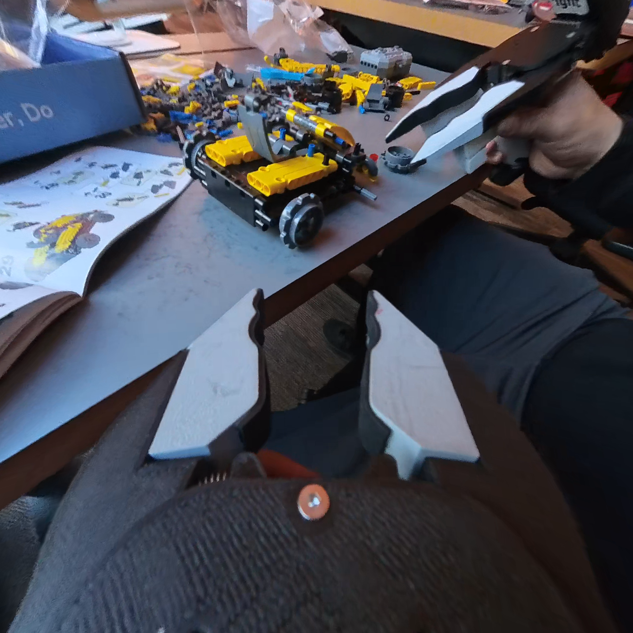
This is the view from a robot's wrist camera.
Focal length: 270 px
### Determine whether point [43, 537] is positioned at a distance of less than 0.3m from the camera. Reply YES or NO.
NO

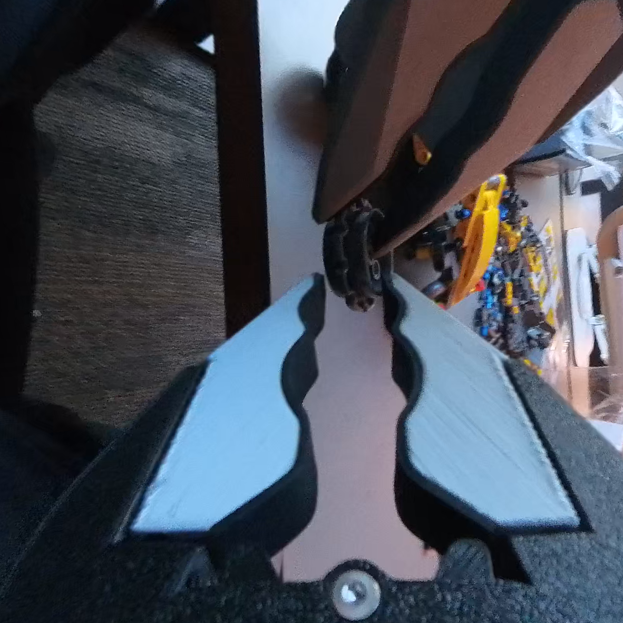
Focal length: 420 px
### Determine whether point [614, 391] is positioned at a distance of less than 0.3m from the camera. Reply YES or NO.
NO

